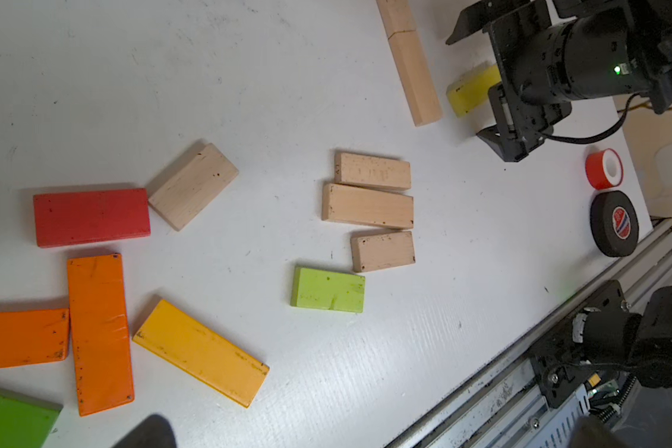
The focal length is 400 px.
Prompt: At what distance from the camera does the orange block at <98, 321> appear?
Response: 0.244 metres from the camera.

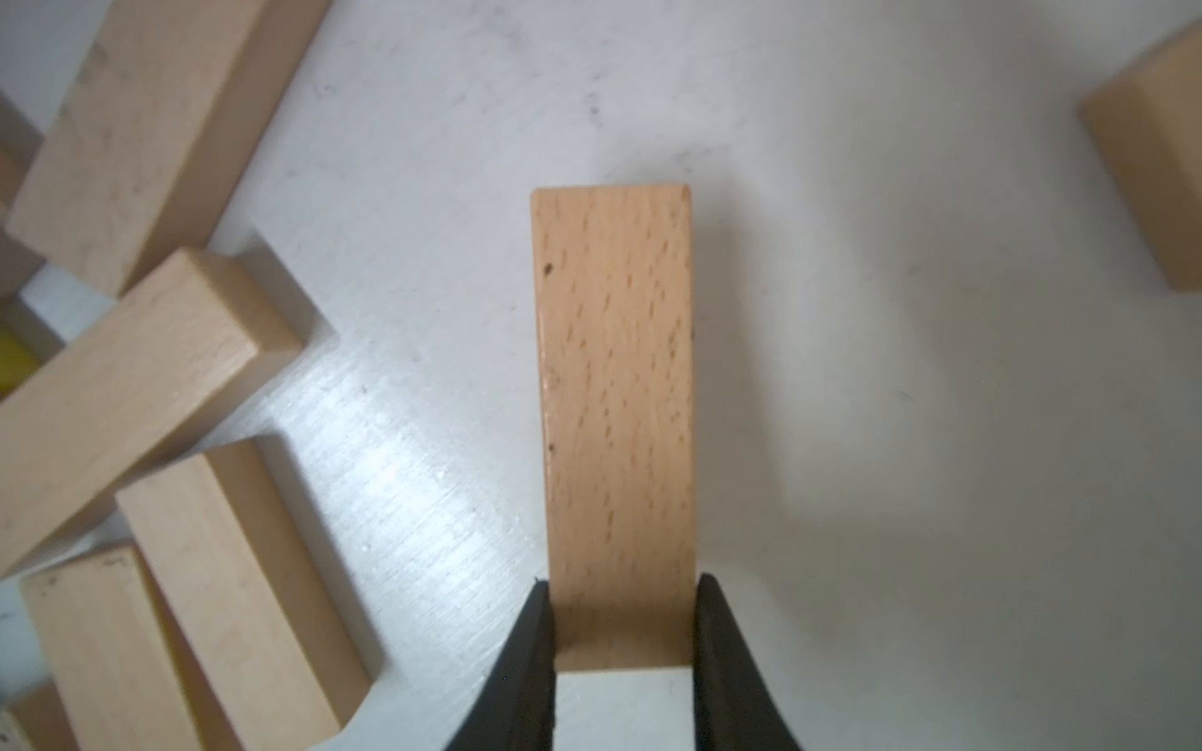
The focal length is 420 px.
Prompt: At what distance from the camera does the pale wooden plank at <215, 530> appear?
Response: 0.106 metres from the camera.

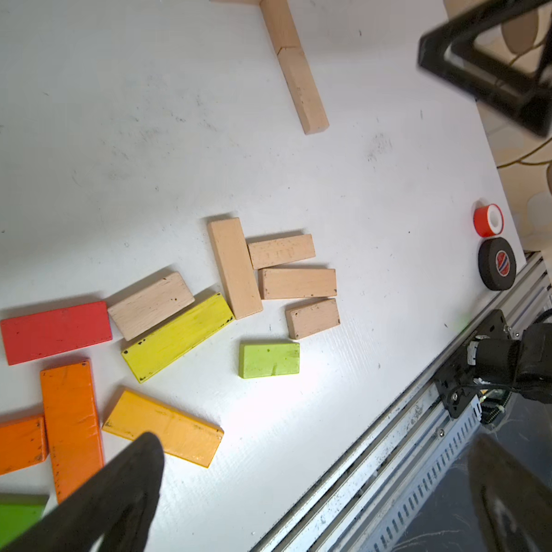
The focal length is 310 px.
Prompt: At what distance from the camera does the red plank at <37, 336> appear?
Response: 0.213 metres from the camera.

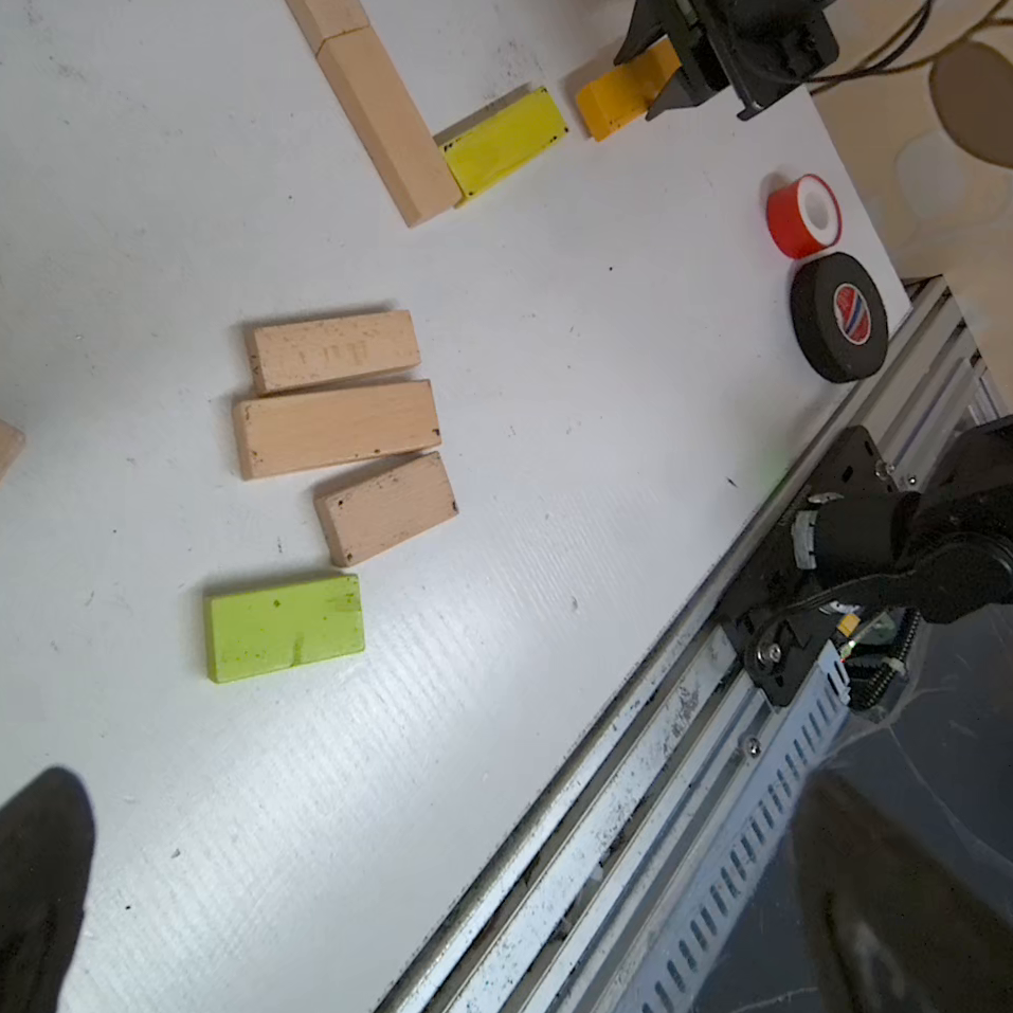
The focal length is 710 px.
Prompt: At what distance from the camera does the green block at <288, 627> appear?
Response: 0.273 metres from the camera.

